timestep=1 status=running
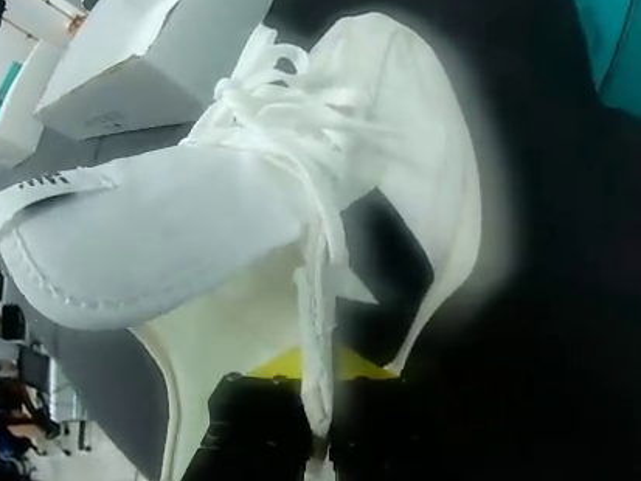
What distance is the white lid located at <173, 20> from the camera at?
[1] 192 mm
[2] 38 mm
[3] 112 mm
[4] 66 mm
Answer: [1] 192 mm
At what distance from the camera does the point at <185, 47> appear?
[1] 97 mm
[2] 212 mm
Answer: [2] 212 mm
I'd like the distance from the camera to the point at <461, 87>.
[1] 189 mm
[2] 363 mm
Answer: [1] 189 mm
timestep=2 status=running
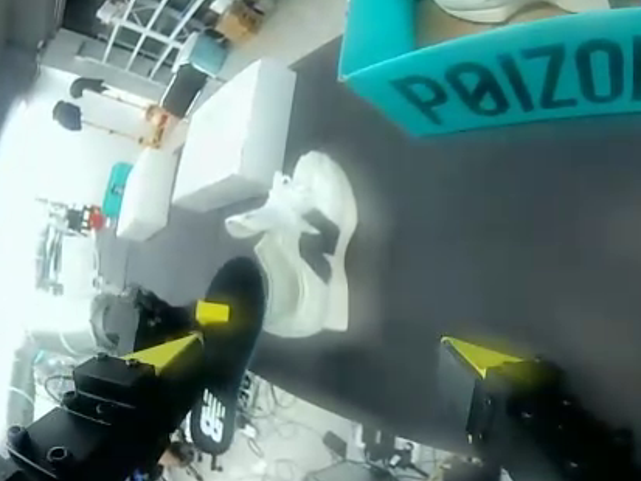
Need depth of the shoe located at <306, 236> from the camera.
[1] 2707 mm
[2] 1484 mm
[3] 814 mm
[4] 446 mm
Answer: [4] 446 mm
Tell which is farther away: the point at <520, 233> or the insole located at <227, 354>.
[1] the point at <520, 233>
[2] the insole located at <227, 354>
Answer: [2] the insole located at <227, 354>
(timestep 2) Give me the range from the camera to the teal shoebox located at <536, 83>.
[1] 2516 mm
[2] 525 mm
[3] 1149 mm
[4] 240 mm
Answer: [4] 240 mm
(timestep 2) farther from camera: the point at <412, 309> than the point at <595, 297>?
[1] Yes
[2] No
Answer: [1] Yes
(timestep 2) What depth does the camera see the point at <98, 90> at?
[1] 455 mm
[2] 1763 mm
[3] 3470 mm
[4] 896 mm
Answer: [3] 3470 mm
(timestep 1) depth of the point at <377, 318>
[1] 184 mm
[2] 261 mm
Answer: [1] 184 mm
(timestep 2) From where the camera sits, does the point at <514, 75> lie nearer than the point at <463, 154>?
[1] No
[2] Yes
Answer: [2] Yes
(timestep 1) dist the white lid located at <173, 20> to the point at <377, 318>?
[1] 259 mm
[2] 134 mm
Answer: [1] 259 mm
